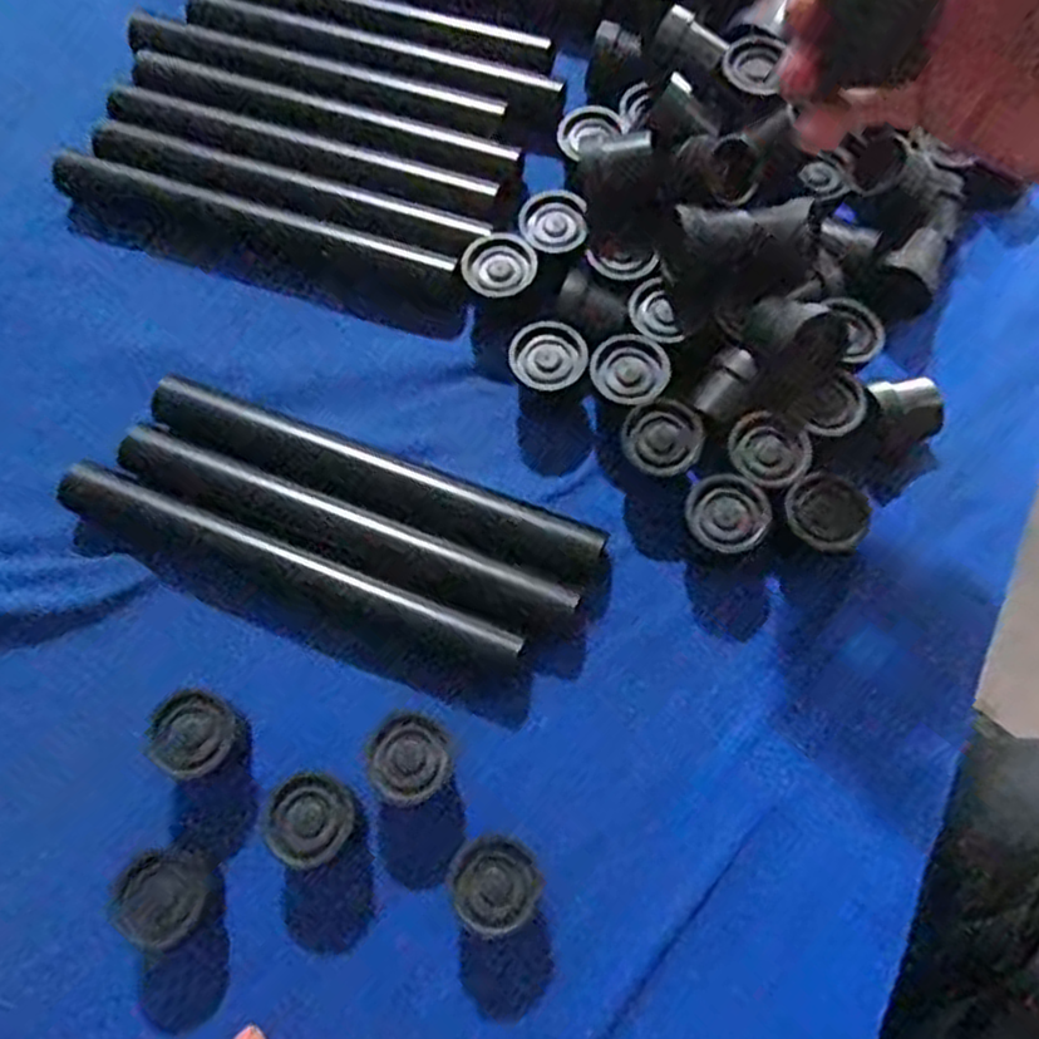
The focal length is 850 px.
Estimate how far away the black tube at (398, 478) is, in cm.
39.7
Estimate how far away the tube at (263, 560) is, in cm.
38.3
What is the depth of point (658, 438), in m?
0.374
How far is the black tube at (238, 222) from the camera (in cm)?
44.1
